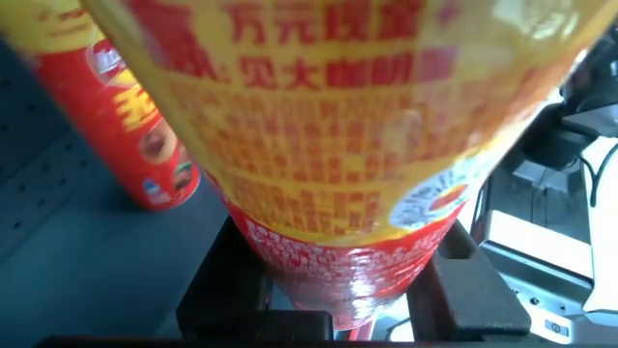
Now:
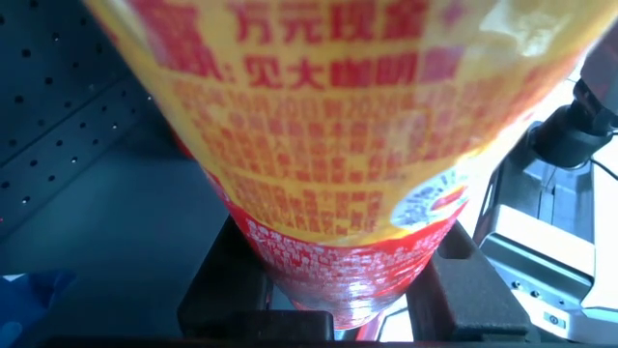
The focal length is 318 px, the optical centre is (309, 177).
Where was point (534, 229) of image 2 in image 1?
[528, 233]
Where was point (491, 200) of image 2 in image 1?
[483, 206]
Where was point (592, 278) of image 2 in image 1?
[592, 281]
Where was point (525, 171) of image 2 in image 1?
[515, 173]
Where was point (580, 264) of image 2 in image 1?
[579, 266]
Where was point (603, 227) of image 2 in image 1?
[599, 227]
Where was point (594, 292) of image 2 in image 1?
[595, 295]
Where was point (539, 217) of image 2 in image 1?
[532, 220]
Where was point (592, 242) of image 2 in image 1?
[588, 242]
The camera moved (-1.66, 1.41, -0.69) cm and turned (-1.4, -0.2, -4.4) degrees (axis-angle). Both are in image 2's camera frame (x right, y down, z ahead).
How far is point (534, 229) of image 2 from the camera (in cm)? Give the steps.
In image 1: (528, 233)
Lens distortion: small
Without the rotation = (528, 233) rotated by (1.4, 0.2, 4.4) degrees = (524, 242)
Shift in y = 242 - 229 = 13 px
Pixels from centre = 242 - 177 = 65 px
Depth = (focal length × move down - pixels from centre × move ahead) / shift = (318 × 1.41 - 65 × (-0.69)) / 13 = (448.38 - (-44.85)) / 13 = 493.23 / 13 = 37.9 cm
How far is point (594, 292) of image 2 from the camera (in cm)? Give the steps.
In image 1: (595, 295)
Lens distortion: small
Without the rotation = (595, 295) rotated by (1.4, 0.2, 4.4) degrees = (585, 308)
Shift in y = 308 - 292 = 16 px
Pixels from centre = 308 - 177 = 131 px
Depth = (focal length × move down - pixels from centre × move ahead) / shift = (318 × 1.41 - 131 × (-0.69)) / 16 = (448.38 - (-90.39)) / 16 = 538.77 / 16 = 33.7 cm
